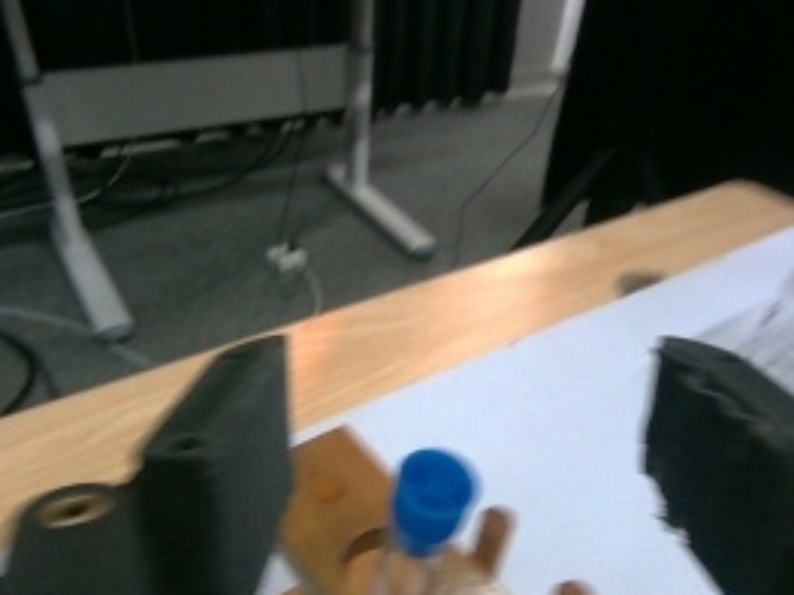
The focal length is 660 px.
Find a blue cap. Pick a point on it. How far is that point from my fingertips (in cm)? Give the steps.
Where the fingertips would meet: pixel (466, 407), depth ≈ 11.4 cm
Blue cap: pixel (436, 490), depth ≈ 12.7 cm
Forward = object depth − fingertip depth = 12.7 − 11.4 = 1.3 cm
Right of the fingertips ≈ -0.5 cm
Down from the fingertips ≈ 1.7 cm
Straight-line distance = √(forward² + right² + down²) = √(1.3² + (-0.5)² + 1.7²) = 2.2 cm
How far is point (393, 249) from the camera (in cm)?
166.6
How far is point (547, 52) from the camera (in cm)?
268.6
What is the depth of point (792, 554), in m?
0.07
